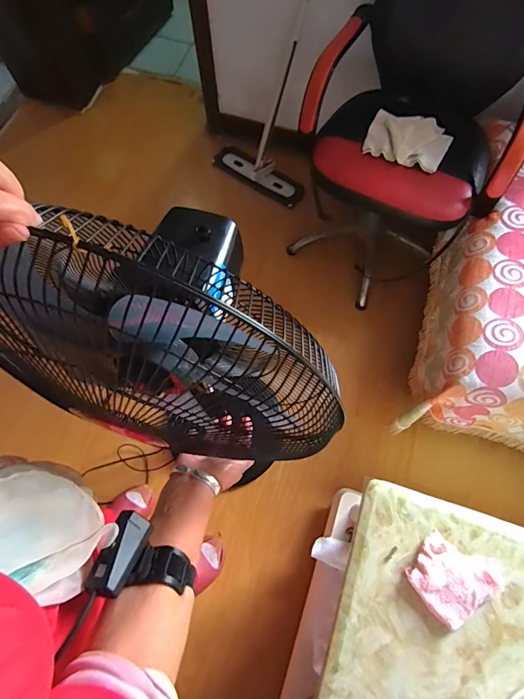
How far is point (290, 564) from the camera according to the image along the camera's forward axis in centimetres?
111.2

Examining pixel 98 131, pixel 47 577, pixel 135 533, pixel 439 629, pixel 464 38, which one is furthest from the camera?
pixel 98 131

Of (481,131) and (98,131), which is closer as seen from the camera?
(481,131)

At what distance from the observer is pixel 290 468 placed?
3.947 feet

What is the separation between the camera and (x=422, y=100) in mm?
1154

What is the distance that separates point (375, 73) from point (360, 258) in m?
0.547

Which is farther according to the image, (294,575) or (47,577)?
(294,575)

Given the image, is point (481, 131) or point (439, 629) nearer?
point (439, 629)

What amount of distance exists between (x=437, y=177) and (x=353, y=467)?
84.8cm

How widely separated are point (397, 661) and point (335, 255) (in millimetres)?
1180

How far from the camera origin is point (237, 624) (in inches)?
41.55

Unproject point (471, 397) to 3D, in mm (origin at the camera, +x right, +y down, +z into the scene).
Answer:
(497, 114, 947)

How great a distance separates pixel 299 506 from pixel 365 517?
0.469m

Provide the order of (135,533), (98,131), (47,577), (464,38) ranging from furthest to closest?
1. (98,131)
2. (464,38)
3. (135,533)
4. (47,577)

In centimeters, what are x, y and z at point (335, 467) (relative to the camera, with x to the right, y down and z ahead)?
(21.9, 35.0, 118.7)

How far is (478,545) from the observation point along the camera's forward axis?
2.347 feet

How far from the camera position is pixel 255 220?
62.91 inches

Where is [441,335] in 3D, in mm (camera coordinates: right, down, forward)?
(481, -37, 1066)

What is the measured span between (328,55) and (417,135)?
323 millimetres

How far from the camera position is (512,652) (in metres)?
0.663

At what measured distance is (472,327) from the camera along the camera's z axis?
97.0 cm

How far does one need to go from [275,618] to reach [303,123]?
1333 mm

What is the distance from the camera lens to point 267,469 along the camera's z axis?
120.3 cm
